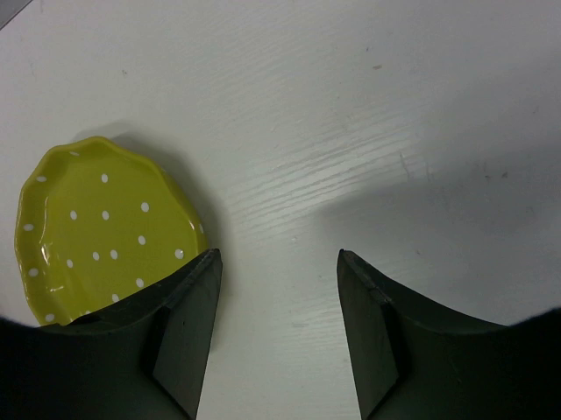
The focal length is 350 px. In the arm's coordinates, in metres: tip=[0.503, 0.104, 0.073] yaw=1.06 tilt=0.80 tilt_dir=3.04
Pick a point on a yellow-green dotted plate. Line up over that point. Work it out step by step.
Yellow-green dotted plate: pixel (101, 233)
Where the gripper would land: (320, 229)
Error right in the image ≈ -0.175 m
Error up in the image ≈ -0.013 m
Image right, in the arm's axes = (cos(yaw), sin(yaw)) = (cos(1.06), sin(1.06)) = (0.489, 0.872)
Image up, in the arm's axes = (-sin(yaw), cos(yaw)) = (-0.872, 0.489)
Move = error right × image right + error up × image up = -0.175 × (0.489, 0.872) + (-0.013) × (-0.872, 0.489) = (-0.074, -0.159) m
New position = tip + move = (0.503, 0.104) + (-0.074, -0.159) = (0.429, -0.055) m
Distance to move = √((-0.074)² + (-0.159)²) = 0.175 m
Lined up to begin with (within 0.02 m)? 0.175 ≥ 0.02, so no
